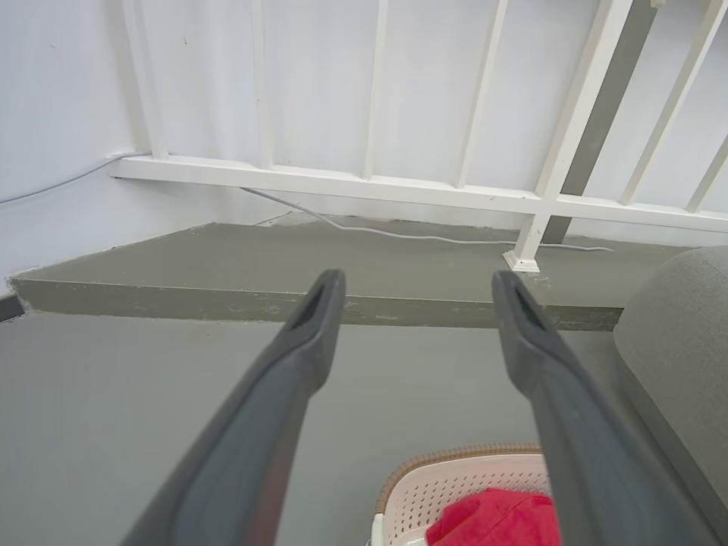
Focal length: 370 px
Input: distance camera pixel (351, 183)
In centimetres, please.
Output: around 72.9 centimetres
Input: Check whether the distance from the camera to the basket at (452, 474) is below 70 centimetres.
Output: yes
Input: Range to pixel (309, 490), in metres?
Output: around 0.511 metres
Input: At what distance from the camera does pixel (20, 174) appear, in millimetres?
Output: around 618 millimetres
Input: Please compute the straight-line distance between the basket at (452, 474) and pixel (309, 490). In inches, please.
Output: around 8.0 inches
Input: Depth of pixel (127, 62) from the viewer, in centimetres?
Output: around 63.5 centimetres
